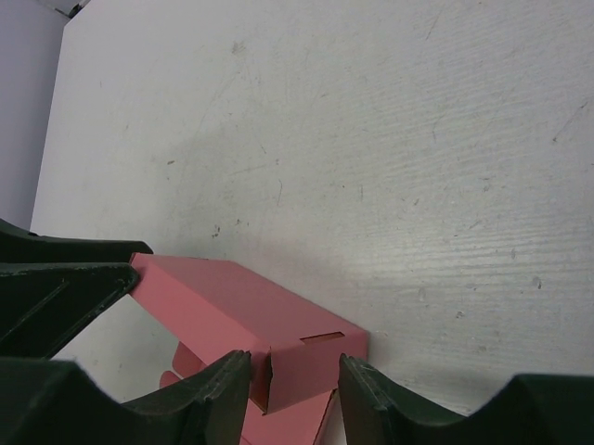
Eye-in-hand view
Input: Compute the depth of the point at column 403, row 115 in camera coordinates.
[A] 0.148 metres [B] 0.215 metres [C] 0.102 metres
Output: B
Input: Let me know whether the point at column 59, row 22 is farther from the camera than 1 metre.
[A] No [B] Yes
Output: A
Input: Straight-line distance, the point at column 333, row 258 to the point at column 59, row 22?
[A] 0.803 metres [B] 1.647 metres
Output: A
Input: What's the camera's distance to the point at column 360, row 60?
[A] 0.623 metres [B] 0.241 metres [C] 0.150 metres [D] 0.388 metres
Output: B
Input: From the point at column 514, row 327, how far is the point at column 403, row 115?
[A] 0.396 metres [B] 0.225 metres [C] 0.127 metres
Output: C
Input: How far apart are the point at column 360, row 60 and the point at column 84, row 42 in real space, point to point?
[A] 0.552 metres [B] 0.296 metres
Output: A
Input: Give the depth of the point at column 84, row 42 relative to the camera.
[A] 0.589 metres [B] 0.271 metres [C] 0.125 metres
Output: A
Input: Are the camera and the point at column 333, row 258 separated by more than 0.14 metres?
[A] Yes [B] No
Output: A
